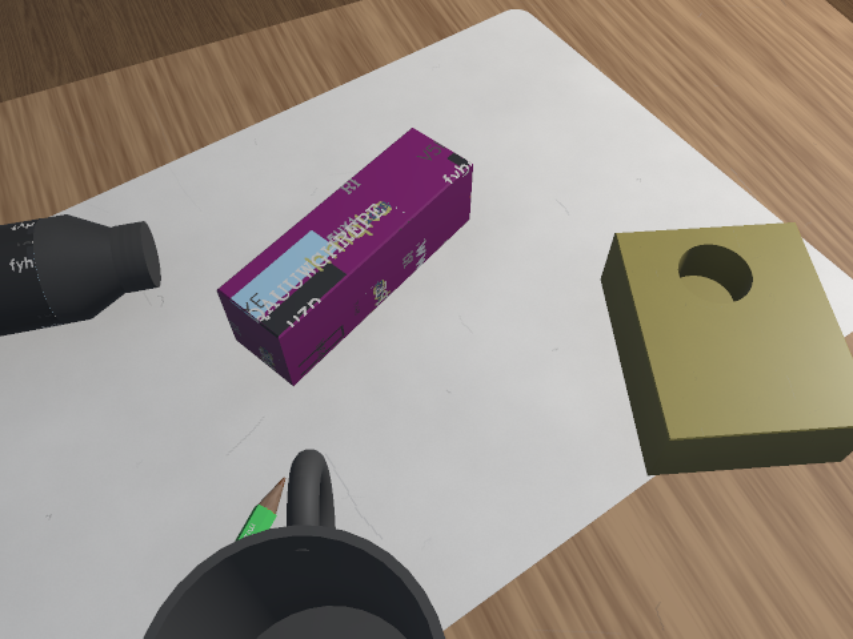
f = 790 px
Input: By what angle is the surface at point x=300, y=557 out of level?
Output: 90°
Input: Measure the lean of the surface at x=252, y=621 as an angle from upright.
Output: 0°
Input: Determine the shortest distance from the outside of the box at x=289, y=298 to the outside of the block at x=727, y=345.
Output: 70 mm
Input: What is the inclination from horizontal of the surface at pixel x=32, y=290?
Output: 56°
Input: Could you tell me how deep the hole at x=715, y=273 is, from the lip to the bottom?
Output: 23 mm
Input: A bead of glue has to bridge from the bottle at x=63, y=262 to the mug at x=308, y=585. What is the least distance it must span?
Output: 123 mm
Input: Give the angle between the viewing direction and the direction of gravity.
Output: 33°
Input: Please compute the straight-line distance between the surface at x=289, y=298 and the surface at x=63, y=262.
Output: 96 mm
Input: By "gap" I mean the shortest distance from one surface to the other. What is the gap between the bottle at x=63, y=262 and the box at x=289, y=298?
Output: 37 mm
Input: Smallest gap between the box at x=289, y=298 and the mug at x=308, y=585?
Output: 56 mm
